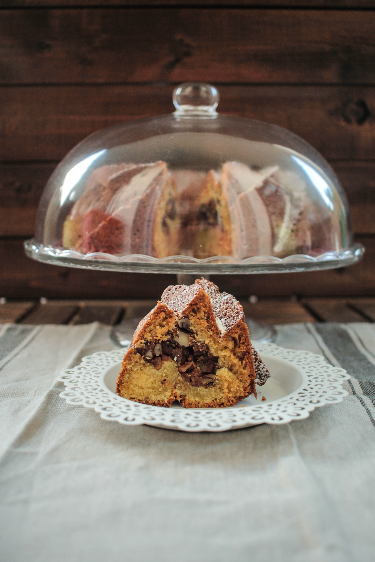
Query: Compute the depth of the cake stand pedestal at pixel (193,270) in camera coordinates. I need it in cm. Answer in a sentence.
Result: The cake stand pedestal at pixel (193,270) lies at roughly 64.4 centimeters from the camera.
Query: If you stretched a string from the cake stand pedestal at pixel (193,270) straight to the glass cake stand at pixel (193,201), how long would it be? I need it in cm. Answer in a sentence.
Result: Going straight from the cake stand pedestal at pixel (193,270) to the glass cake stand at pixel (193,201) covers 6.7 centimeters.
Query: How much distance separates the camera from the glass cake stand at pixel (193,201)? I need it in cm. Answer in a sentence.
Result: Relative to the camera, the glass cake stand at pixel (193,201) sits at a depth of 67.4 centimeters.
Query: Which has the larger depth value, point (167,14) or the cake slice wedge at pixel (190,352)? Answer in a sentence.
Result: Of point (167,14) and the cake slice wedge at pixel (190,352), the more distant from the viewpoint is point (167,14).
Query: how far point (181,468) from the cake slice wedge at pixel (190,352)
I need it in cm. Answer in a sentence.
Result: The cake slice wedge at pixel (190,352) lies at a distance from point (181,468) of about 9.2 centimeters.
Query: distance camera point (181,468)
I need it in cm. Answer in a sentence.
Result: The camera is separated from point (181,468) by 46.5 centimeters.
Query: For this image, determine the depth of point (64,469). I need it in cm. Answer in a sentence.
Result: In this image, the depth of point (64,469) is roughly 46.5 centimeters.
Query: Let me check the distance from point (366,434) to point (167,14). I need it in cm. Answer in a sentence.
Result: The distance from point (366,434) to point (167,14) is 60.9 centimeters.
